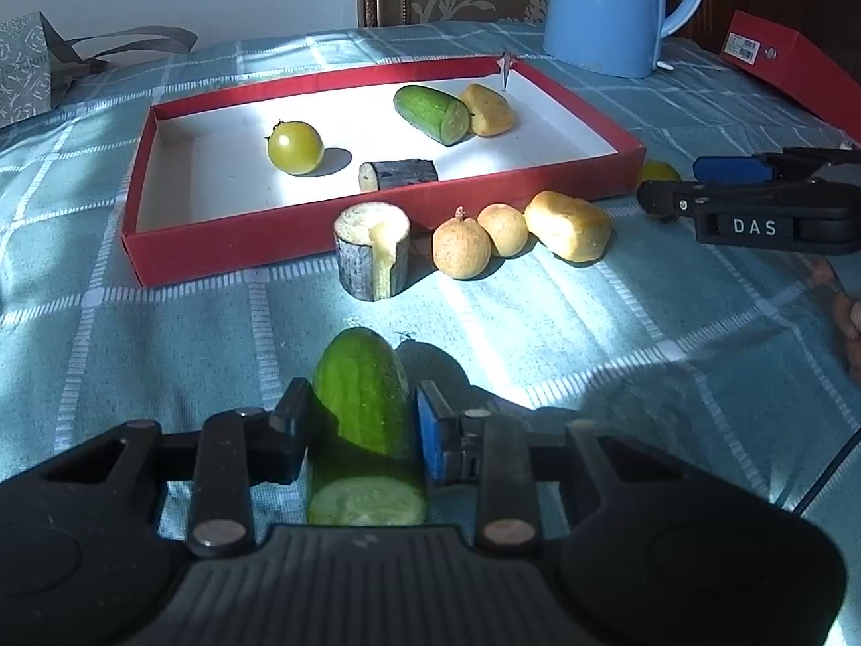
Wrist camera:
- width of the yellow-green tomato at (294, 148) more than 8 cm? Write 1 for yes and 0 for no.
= 0
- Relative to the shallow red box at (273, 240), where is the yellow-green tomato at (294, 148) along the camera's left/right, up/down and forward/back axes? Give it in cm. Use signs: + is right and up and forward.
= 0.2, 6.0, 5.6
